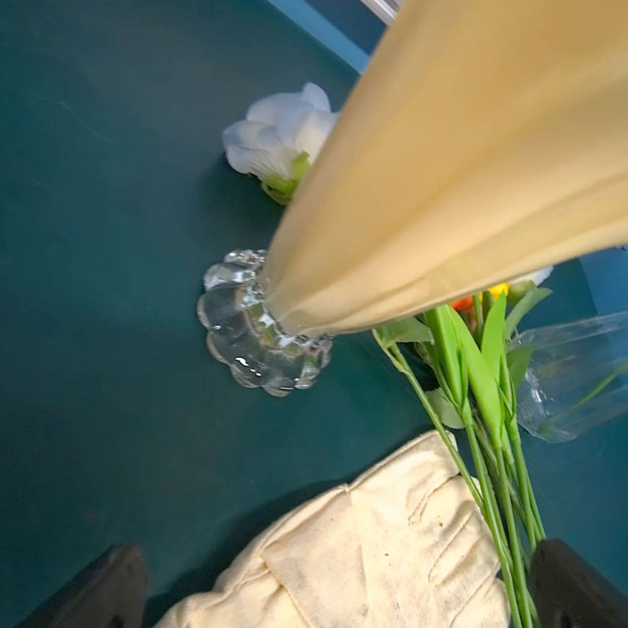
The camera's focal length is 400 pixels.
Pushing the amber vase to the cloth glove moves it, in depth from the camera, farther
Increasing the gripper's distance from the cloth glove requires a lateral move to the left.
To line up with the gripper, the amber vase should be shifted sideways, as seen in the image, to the left.
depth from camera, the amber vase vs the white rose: closer
